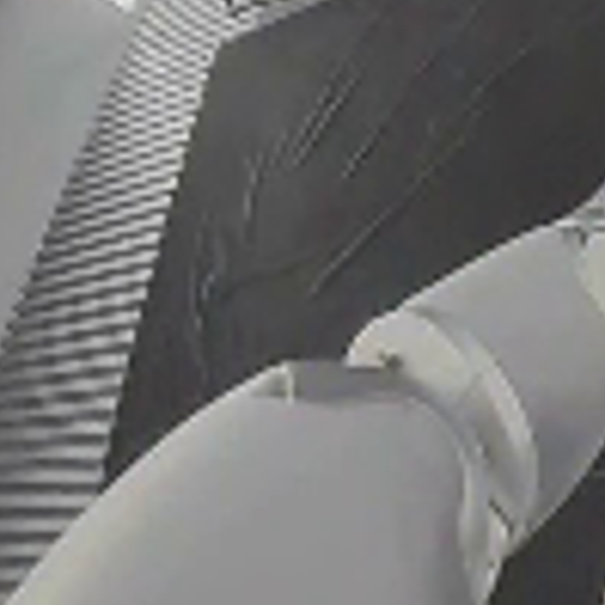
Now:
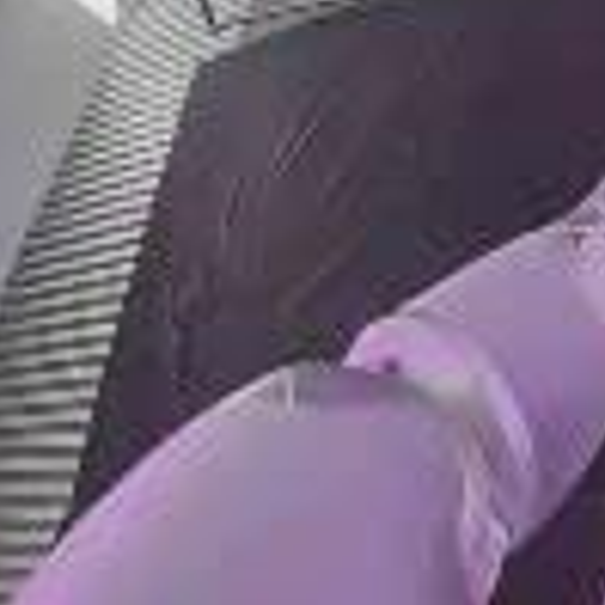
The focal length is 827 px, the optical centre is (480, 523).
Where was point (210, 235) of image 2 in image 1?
[235, 217]
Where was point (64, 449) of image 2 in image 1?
[92, 437]
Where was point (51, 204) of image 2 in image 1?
[75, 193]
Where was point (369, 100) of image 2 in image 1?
[392, 76]
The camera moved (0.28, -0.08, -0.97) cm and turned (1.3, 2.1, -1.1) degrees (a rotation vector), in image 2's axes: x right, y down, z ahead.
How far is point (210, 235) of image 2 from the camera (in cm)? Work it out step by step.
Match in image 1: (235, 217)
Lens distortion: too large to triangulate
Depth ≈ 120.9 cm
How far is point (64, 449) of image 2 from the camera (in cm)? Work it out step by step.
Match in image 1: (92, 437)
Lens distortion: too large to triangulate
Depth ≈ 119.0 cm
